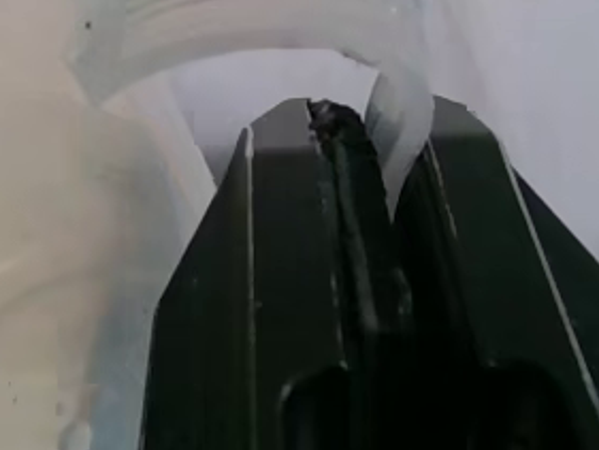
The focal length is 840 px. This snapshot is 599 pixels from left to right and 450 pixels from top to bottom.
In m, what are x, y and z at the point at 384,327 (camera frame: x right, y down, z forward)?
(0.006, 0.007, 0.063)

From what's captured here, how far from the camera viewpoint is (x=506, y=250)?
6.5 centimetres

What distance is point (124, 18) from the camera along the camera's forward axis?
75 mm

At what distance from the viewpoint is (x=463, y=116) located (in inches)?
3.00

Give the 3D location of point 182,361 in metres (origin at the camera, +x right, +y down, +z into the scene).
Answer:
(-0.008, 0.010, 0.061)

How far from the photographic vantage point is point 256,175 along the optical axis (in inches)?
2.76

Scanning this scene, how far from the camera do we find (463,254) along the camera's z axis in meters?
0.064

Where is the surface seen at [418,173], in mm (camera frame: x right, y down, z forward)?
(10, -4, 71)

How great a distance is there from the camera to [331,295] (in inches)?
2.45

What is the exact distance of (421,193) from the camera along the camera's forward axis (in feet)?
0.230

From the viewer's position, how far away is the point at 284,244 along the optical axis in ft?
0.213

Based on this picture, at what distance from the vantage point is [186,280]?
0.212ft
